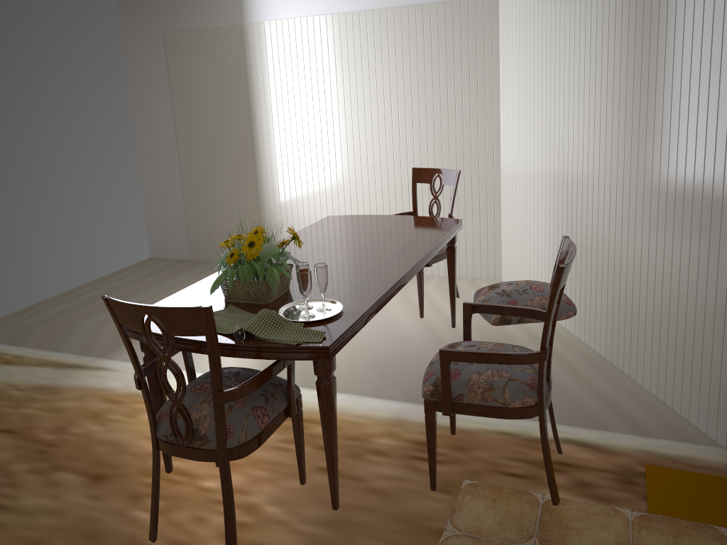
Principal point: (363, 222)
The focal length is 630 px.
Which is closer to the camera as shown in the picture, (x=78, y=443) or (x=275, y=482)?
(x=275, y=482)

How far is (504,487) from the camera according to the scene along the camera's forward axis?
2252mm

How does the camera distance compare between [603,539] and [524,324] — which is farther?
[524,324]

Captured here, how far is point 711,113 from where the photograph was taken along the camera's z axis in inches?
91.2

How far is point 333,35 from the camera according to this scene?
460cm

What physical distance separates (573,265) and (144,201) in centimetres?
382

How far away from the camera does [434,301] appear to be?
164 inches

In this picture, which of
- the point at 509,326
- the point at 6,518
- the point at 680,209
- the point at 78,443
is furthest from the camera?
the point at 509,326

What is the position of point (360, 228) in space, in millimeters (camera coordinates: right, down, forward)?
(-15, 32, 3033)

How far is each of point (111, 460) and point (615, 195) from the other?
2.53m

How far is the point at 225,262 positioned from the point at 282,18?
10.2 ft

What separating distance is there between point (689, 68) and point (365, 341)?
7.03 feet

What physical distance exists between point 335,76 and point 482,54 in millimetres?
1101

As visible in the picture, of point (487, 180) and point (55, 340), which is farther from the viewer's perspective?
point (487, 180)

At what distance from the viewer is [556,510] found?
2116 mm

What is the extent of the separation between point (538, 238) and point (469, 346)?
2.03m

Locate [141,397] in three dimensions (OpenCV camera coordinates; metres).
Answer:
(-1.09, 0.87, 3.10)

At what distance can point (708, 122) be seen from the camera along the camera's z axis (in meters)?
2.33

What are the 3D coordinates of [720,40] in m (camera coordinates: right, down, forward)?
(1.27, -0.65, 2.24)

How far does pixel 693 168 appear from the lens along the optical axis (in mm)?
2443

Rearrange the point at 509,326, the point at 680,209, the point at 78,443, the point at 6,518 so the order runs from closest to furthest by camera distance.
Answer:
the point at 6,518
the point at 680,209
the point at 78,443
the point at 509,326

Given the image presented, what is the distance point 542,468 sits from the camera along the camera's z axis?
236cm

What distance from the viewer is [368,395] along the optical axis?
118 inches
